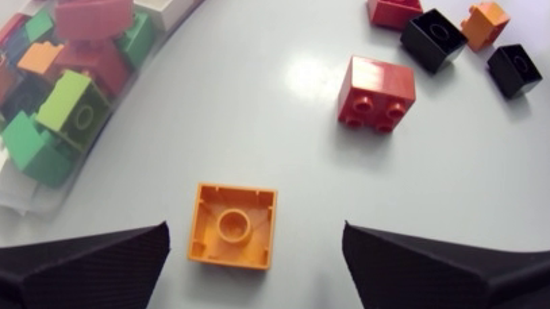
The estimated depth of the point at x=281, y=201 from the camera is 5.5 inches.
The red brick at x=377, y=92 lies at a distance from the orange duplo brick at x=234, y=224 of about 3.3 inches.
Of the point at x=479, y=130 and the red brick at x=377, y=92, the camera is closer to the red brick at x=377, y=92.
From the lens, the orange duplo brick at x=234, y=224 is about 4.7 inches away.
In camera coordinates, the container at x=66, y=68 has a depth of 4.2 inches.
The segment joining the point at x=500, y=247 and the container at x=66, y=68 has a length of 9.2 inches.
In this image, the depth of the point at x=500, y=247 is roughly 5.1 inches.
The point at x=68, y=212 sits 5.3 inches from the camera.
